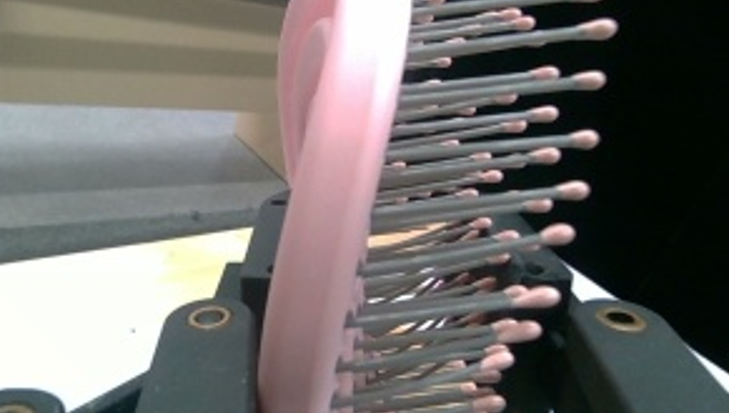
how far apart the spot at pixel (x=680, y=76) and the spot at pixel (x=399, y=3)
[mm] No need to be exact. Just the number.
1149

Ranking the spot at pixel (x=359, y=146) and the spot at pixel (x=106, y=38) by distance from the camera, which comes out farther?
spot at pixel (x=106, y=38)

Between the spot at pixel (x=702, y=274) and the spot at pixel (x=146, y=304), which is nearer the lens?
spot at pixel (x=146, y=304)

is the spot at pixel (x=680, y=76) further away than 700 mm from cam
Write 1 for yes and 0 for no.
1

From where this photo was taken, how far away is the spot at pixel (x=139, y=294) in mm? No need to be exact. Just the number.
334

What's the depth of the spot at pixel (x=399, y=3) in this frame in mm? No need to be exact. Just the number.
71

